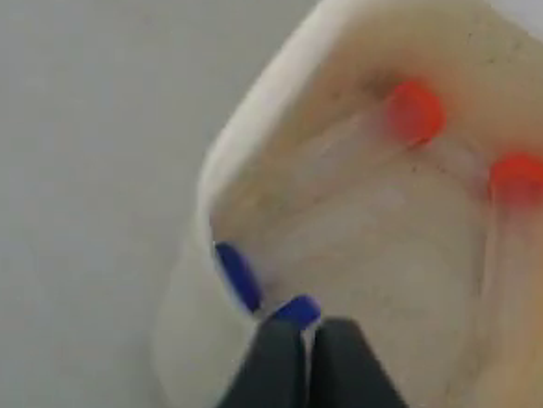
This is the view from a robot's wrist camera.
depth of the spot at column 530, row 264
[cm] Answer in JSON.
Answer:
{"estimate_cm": 46.8}
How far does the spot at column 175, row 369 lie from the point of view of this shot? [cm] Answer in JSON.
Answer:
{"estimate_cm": 36.7}
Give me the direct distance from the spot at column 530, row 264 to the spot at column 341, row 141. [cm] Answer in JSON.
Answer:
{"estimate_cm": 11.6}
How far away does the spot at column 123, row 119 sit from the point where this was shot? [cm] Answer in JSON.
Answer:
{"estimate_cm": 44.8}
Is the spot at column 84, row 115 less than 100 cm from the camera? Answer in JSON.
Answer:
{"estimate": true}
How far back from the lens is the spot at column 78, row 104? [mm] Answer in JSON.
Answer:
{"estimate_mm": 445}
